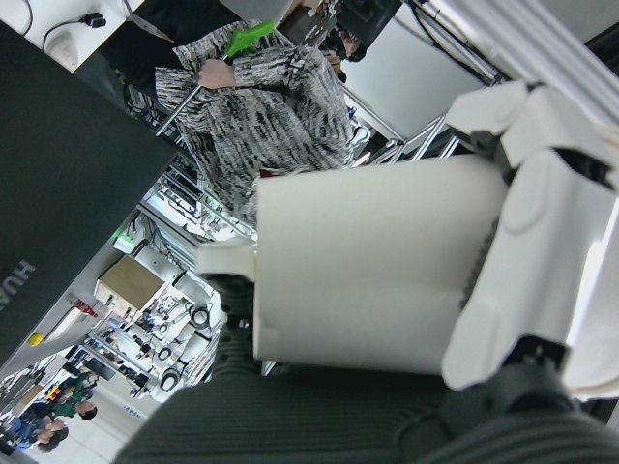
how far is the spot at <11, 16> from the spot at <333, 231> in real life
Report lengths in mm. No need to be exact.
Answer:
About 860 mm.
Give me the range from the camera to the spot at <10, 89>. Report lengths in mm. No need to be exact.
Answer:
About 531 mm.
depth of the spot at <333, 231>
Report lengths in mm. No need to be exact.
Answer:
About 120 mm.
